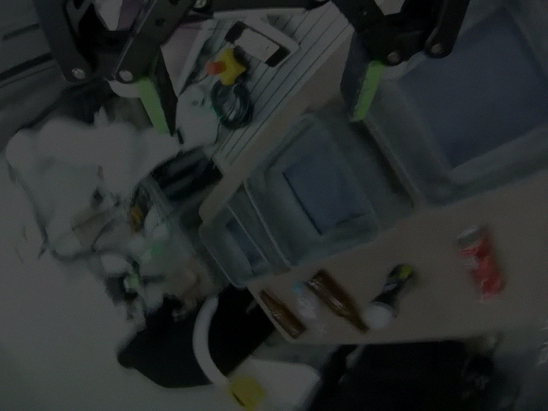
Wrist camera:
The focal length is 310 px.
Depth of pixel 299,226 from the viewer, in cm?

~68.4 cm

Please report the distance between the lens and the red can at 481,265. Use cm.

~39.7 cm

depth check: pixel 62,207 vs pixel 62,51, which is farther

pixel 62,207

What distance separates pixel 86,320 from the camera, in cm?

~241.0 cm

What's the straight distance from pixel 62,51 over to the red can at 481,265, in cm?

~52.3 cm

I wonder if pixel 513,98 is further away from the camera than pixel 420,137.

no

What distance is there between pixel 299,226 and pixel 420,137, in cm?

~34.4 cm

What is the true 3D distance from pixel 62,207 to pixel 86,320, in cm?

~115.4 cm

